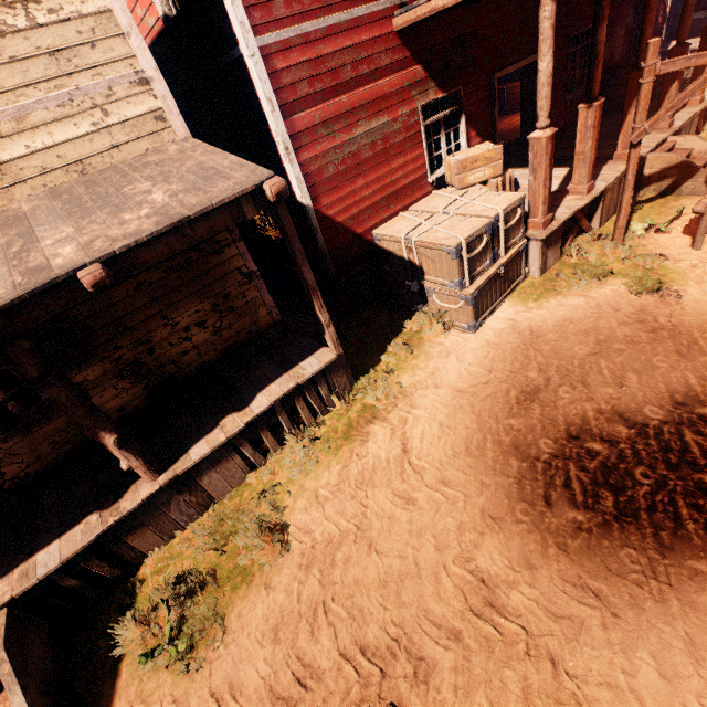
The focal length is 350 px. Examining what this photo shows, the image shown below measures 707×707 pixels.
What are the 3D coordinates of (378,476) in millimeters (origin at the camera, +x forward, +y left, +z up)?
(4941, -347, -1722)

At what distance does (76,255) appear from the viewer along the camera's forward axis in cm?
314

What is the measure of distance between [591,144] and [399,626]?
864 cm

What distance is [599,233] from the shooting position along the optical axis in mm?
8000

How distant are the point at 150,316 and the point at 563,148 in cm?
1133

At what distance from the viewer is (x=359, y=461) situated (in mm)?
5191

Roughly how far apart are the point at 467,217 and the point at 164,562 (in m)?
7.16

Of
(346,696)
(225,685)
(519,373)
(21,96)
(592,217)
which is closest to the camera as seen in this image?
(346,696)

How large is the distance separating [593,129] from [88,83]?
323 inches

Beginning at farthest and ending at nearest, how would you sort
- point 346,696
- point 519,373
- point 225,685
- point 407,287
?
1. point 407,287
2. point 519,373
3. point 225,685
4. point 346,696

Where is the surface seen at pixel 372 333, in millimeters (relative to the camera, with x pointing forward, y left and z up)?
(7504, -410, 434)

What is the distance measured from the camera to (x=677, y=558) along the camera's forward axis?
3.39m

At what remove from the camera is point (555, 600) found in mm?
3404

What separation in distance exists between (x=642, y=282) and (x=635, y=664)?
571 centimetres

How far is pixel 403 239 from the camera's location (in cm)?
641

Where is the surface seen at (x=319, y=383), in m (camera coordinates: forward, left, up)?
(5.75, 0.55, -0.49)

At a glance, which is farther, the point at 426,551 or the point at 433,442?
the point at 433,442

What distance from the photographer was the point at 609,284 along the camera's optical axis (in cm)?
662

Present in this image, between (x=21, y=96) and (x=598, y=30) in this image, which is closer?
(x=21, y=96)

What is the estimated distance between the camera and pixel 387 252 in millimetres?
7137

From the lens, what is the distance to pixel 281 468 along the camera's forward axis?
18.1 ft

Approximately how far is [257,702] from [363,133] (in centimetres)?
850

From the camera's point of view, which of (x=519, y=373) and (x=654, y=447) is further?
(x=519, y=373)
